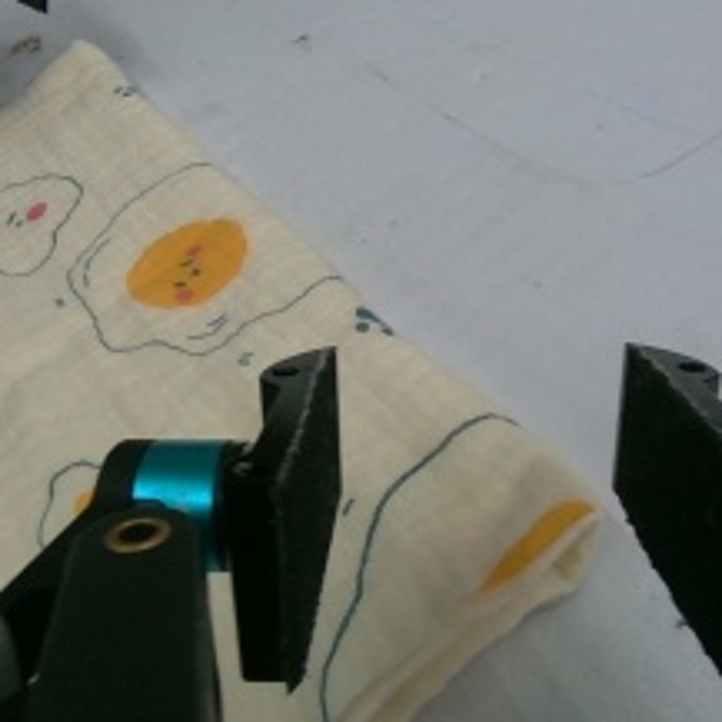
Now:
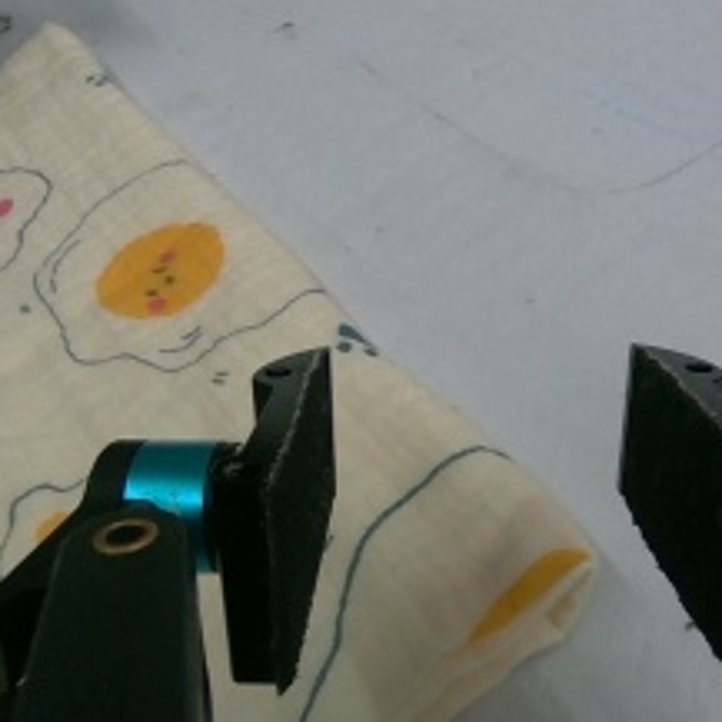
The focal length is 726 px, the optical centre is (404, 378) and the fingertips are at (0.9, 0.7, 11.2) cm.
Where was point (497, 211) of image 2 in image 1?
[505, 202]
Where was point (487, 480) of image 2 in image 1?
[498, 444]
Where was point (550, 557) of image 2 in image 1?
[559, 509]
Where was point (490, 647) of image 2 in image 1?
[504, 594]
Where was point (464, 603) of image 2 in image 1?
[479, 555]
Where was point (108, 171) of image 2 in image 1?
[136, 174]
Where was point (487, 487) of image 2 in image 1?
[498, 450]
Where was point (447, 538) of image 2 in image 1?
[461, 497]
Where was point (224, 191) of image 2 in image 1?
[246, 190]
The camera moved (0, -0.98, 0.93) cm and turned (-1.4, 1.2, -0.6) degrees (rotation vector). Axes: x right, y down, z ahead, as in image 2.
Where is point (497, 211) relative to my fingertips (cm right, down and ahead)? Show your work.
In image 1: (505, 202)
Lens distortion: small
With the camera's turn undone = (505, 202) rotated by (1.4, -1.2, 0.6) degrees = (492, 185)
Parallax in y = 185 - 211 = -26 px
Pixels from centre = 185 - 378 = -193 px
Depth = (focal length · move down - pixels from centre · move ahead) / parallax = (726 · (-0.98) - (-193) · 0.93) / (-26) = (-711.48 - (-179.49)) / (-26) = -531.99 / (-26) = 20.5 cm
Right of the camera = (x - centre x) · depth / focal length = (497 - 404) · 20.5 / 726 = 2.6 cm
Down from the camera = (y - centre y) · depth / focal length = (211 - 378) · 20.5 / 726 = -4.7 cm
From the fingertips = (right, down, depth) - fingertips = (2.6, -4.7, 20.5) - (0.9, 0.7, 11.2) = (1.7, -5.4, 9.3) cm
Is that point where the fingertips would close? no
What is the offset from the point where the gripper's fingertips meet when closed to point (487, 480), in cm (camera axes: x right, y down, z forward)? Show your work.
In image 1: (498, 444)
Lens distortion: small
With the camera's turn undone = (498, 444) rotated by (1.4, -1.2, 0.6) degrees = (482, 427)
Parallax in y = 427 - 480 = -53 px
Pixels from centre = 427 - 378 = 49 px
Depth = (focal length · move down - pixels from centre · move ahead) / parallax = (726 · (-0.98) - 49 · 0.93) / (-53) = (-711.48 - 45.57) / (-53) = -757.05 / (-53) = 14.3 cm
Right of the camera = (x - centre x) · depth / focal length = (487 - 404) · 14.3 / 726 = 1.6 cm
Down from the camera = (y - centre y) · depth / focal length = (480 - 378) · 14.3 / 726 = 2.0 cm
From the fingertips = (right, down, depth) - fingertips = (1.6, 2.0, 14.3) - (0.9, 0.7, 11.2) = (0.7, 1.3, 3.1) cm
Is that point where the fingertips would close? no
